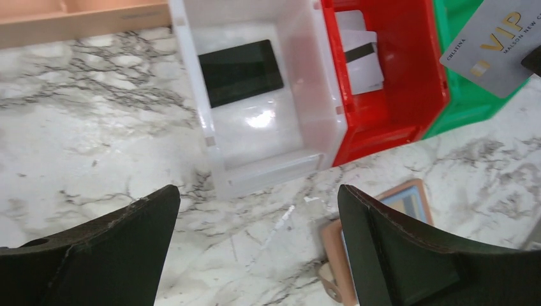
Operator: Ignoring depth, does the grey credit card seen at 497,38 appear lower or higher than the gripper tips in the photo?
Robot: Higher.
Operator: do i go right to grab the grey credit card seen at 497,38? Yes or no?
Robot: Yes.
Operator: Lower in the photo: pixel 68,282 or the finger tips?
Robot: Pixel 68,282.
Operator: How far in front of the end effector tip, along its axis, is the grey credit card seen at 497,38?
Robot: 9.5 cm.
